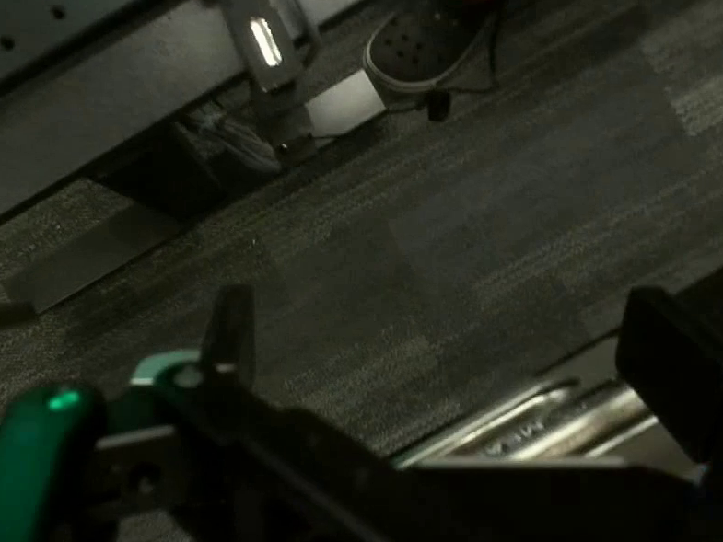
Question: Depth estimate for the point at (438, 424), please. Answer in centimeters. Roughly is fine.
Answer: 114 cm

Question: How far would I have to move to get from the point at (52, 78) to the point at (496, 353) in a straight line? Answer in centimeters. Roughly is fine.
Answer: 95 cm

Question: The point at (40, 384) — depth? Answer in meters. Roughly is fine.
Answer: 1.10 m

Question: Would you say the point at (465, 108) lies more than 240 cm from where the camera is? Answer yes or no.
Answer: no

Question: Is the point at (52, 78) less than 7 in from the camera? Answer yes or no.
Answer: no

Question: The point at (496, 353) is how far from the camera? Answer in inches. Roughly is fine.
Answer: 45 in

